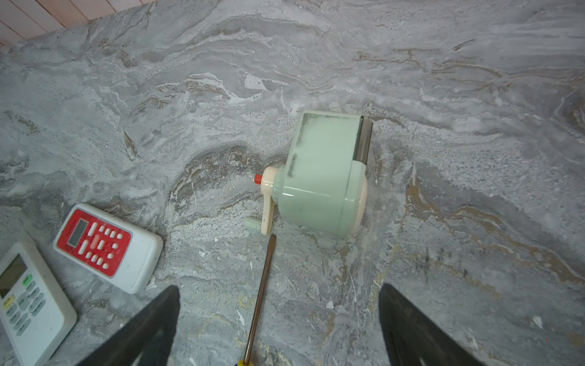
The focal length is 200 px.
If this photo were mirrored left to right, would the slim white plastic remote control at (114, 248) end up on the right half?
yes
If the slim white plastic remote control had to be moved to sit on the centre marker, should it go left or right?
right
